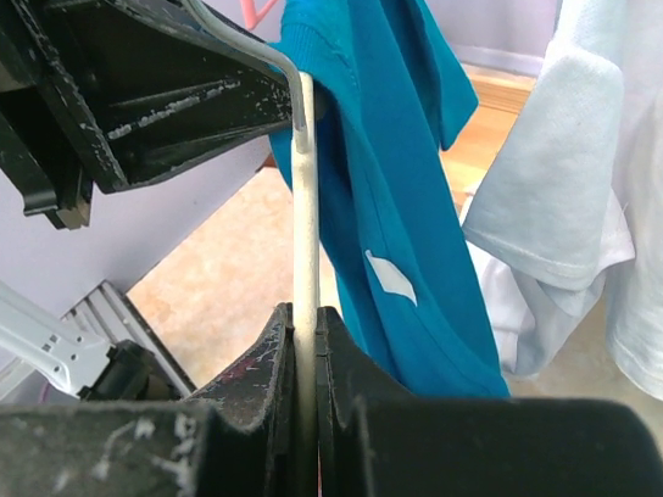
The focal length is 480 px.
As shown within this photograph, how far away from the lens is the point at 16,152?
13.4 centimetres

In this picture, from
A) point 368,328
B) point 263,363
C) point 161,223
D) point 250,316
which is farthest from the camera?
point 161,223

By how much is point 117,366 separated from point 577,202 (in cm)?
48.1

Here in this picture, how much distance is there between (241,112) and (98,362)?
0.429 m

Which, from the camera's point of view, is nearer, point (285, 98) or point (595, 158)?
point (285, 98)

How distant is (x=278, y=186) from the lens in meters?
0.838

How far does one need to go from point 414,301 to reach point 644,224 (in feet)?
0.528

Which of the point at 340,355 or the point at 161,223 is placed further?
the point at 161,223

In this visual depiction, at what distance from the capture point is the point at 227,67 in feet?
0.522

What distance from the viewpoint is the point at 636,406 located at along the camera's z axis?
1.484ft

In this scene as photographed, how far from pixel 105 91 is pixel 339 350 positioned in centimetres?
11.5

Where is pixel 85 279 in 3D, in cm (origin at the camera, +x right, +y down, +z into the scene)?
(-42.9, 5.4, 82.1)

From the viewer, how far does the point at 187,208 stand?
87.6cm

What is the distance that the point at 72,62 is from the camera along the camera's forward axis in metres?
0.136

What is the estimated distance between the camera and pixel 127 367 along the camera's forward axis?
0.525 meters

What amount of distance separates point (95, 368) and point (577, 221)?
0.478 meters

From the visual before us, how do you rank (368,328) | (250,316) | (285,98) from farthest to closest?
(250,316), (368,328), (285,98)

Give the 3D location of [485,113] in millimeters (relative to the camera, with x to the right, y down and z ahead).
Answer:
(244, -214, 761)

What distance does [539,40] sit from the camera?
0.786 metres

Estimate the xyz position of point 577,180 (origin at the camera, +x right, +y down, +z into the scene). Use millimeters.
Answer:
(113, -31, 220)

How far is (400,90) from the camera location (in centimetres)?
18.6

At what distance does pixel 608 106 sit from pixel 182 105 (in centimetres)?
17.0

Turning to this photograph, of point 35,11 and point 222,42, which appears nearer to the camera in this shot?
point 35,11
